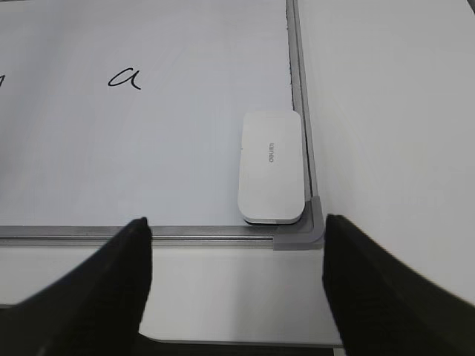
- Going 0.4 m along the direction the fingers point: short of the eraser at (x=272, y=167) still? Return a boolean.
- False
- I need to line up with the eraser at (x=272, y=167). How far sideways? In metres, please.
- 0.039 m right.
